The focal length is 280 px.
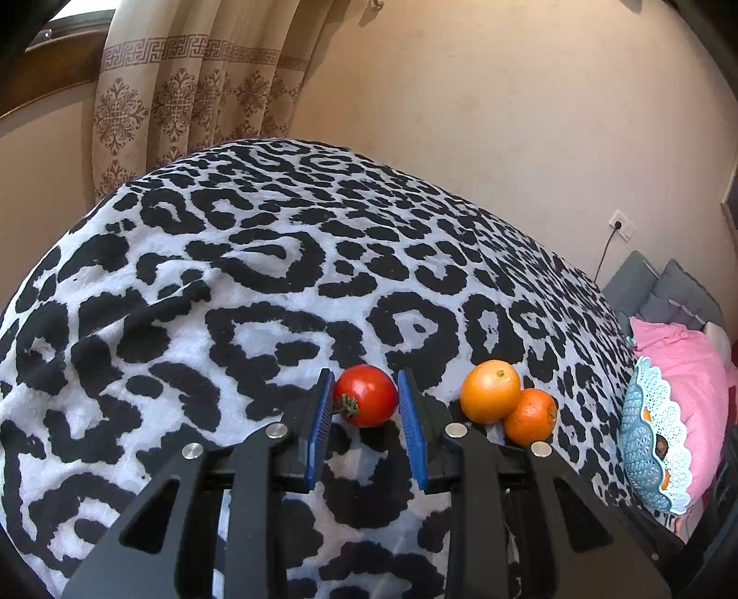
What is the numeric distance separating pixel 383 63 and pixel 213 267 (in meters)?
1.08

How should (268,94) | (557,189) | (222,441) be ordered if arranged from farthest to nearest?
(557,189) → (268,94) → (222,441)

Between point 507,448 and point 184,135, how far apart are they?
24.54 inches

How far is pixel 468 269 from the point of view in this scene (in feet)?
0.89

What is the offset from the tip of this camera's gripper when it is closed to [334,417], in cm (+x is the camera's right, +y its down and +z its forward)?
(-1.5, 2.2, 0.3)

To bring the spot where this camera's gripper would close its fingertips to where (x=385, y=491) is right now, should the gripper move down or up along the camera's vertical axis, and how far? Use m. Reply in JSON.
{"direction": "down", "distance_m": 0.055}

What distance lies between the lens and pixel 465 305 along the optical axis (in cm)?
22.8

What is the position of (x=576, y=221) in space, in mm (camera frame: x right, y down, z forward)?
(932, -365, 967)

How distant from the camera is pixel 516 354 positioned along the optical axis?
213 millimetres

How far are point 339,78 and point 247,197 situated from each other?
98.9 cm

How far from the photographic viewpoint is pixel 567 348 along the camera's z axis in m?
0.25

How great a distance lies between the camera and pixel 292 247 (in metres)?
0.20

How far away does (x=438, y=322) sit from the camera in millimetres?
204

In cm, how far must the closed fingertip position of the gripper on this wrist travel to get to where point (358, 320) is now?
5.5

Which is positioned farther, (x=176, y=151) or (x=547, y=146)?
(x=547, y=146)

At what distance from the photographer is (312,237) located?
213 millimetres

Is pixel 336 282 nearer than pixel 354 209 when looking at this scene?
Yes

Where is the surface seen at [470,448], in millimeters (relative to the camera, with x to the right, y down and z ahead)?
(29, 40, 68)

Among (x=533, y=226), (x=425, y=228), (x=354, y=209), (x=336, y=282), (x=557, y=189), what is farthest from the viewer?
(x=533, y=226)

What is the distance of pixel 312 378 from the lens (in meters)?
0.14

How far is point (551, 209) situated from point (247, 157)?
1.18 m

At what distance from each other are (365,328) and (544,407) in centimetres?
12.6

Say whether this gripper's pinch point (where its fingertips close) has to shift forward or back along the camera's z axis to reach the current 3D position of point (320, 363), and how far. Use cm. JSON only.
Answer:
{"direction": "forward", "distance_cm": 2.1}

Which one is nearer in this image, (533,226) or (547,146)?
(547,146)

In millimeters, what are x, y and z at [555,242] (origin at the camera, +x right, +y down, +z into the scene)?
(848, -276, 1048)

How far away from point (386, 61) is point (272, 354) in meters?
1.12

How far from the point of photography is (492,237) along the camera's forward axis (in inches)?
14.59
